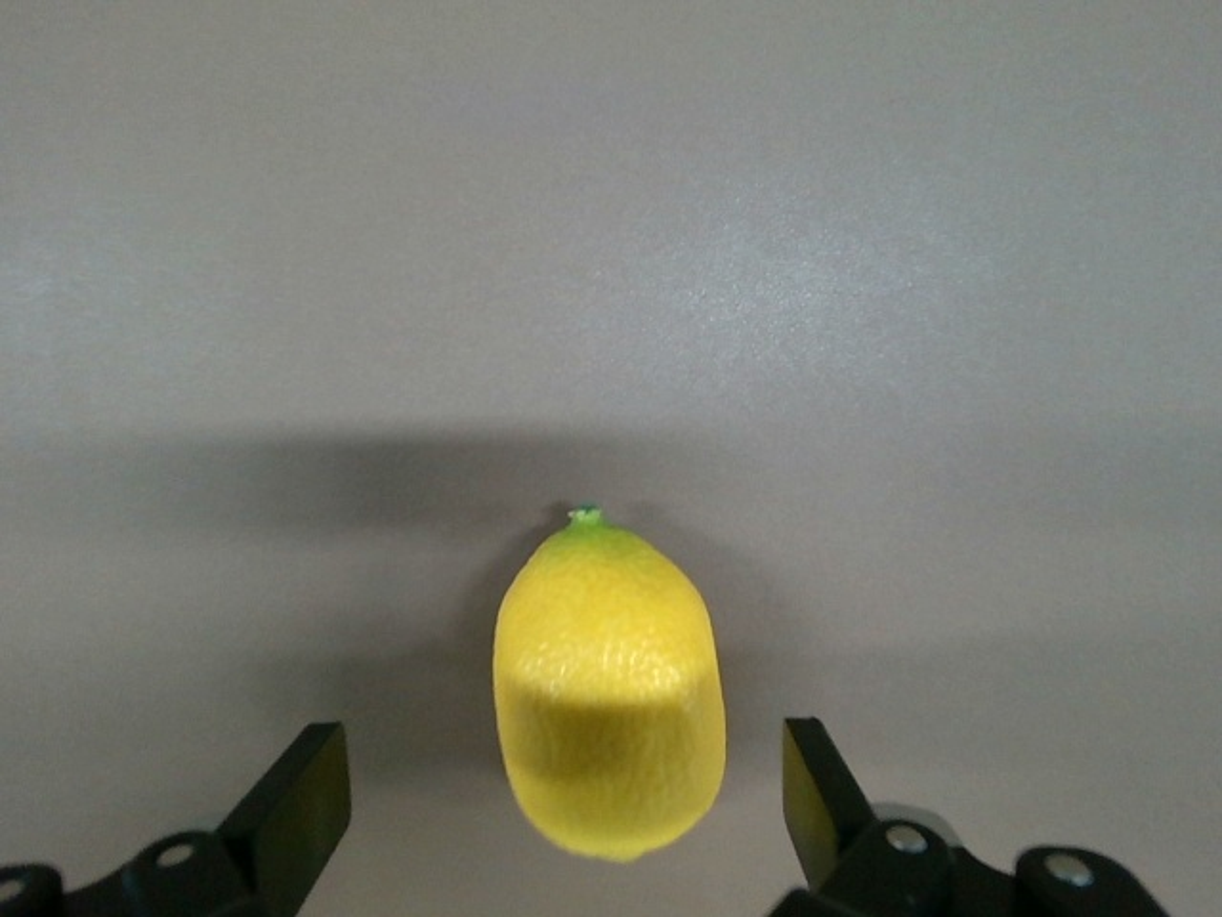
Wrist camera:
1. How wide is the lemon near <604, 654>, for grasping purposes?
approximately 54 mm
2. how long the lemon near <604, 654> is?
approximately 86 mm
